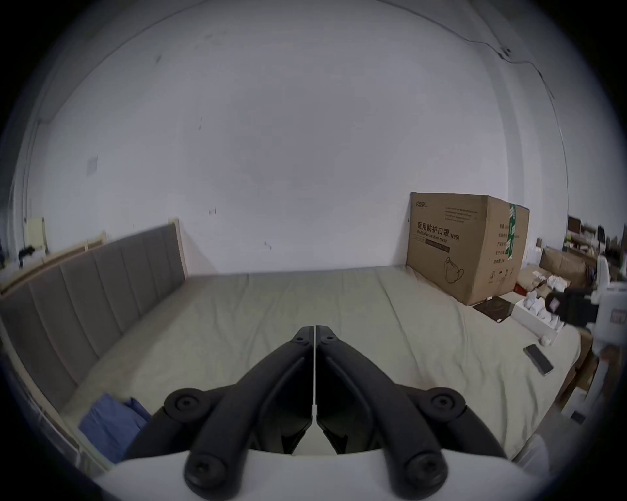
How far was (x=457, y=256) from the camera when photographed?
724mm

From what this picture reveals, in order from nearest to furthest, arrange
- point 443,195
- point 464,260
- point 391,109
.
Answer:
1. point 464,260
2. point 443,195
3. point 391,109

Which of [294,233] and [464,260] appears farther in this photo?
[294,233]

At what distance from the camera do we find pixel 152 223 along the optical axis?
961mm

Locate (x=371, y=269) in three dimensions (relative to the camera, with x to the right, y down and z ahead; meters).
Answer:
(0.359, 0.115, 1.120)

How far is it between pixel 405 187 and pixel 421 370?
1061 millimetres

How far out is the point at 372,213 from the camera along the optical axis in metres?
1.098

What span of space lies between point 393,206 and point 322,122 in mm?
680

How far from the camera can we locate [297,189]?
102.0 centimetres

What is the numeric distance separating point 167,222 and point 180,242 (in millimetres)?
180

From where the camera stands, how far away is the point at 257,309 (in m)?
0.713

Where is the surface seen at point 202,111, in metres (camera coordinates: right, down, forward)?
(-0.701, -0.885, 0.812)

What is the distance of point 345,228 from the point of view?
3.630 feet

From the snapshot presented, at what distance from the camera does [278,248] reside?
1100mm

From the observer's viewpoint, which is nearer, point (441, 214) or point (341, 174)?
point (441, 214)

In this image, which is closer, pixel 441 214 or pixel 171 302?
pixel 171 302

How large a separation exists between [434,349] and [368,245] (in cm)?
78.3

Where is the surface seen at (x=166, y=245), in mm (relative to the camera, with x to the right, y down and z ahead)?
(-828, -32, 836)

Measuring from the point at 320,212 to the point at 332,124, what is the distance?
54.7cm

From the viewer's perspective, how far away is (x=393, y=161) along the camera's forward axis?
1.020 meters

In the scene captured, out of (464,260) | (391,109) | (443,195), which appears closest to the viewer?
(464,260)

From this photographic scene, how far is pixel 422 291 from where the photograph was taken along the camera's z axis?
2.648 feet

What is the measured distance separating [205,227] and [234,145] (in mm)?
526
